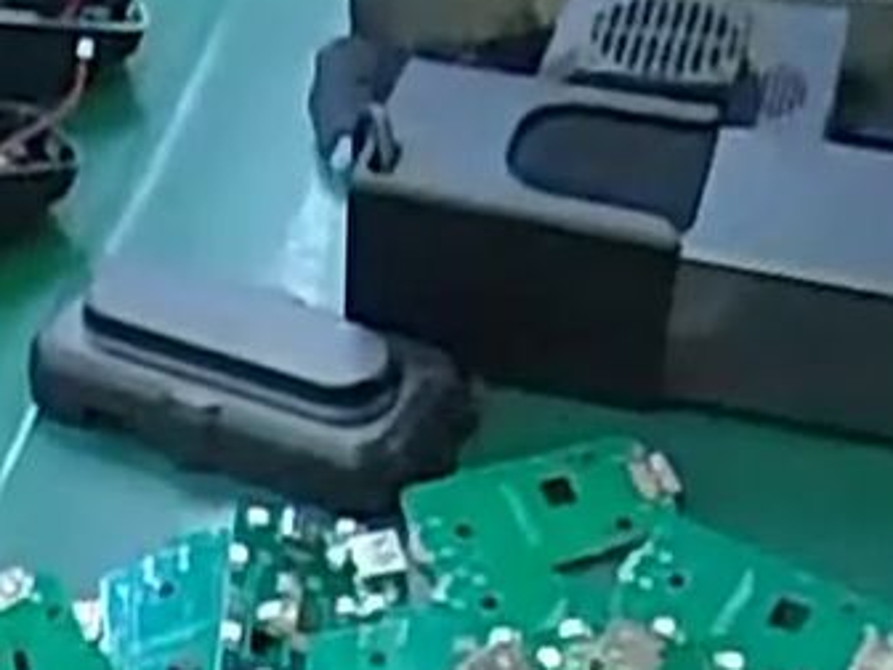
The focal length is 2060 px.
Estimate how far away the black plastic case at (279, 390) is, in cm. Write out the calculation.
Edges: (43, 325), (463, 447)
Real span ~ 10.9 cm
Span in the image = sqrt((463 - 43)**2 + (447 - 325)**2) = 437 px
Depth = focal length * real span / span in the image = 2060 * 10.9 / 437 = 51.4 cm
